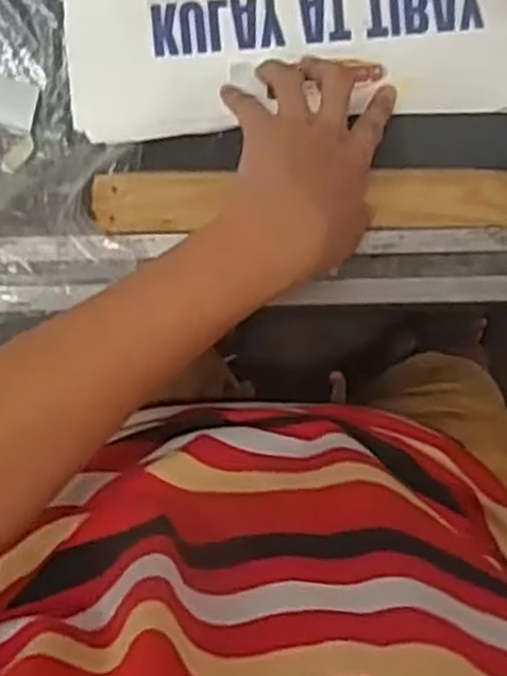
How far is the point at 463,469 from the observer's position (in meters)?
0.606

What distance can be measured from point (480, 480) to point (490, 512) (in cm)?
2.1

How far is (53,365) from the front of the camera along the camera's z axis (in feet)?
1.280

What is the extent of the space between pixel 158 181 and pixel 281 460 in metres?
0.195

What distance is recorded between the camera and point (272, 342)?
1.375 meters

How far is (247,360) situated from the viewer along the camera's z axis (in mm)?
1389

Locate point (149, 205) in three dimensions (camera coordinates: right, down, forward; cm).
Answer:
(-7.0, -8.9, 55.3)

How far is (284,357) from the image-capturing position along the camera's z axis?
1.374 meters

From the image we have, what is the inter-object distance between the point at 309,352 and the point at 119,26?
88.0 cm

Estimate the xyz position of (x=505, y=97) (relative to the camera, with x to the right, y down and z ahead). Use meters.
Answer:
(0.169, -0.162, 0.552)

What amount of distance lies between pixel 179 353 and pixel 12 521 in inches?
4.04

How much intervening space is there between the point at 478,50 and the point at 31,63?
301 millimetres

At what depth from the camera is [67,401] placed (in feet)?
1.271

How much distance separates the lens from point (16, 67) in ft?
1.789

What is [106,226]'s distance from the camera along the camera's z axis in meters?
0.549

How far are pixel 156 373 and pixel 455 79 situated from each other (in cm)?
30.4

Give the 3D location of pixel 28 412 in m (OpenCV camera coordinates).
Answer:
(-0.100, 0.032, 0.381)

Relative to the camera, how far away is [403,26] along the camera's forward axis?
542 mm
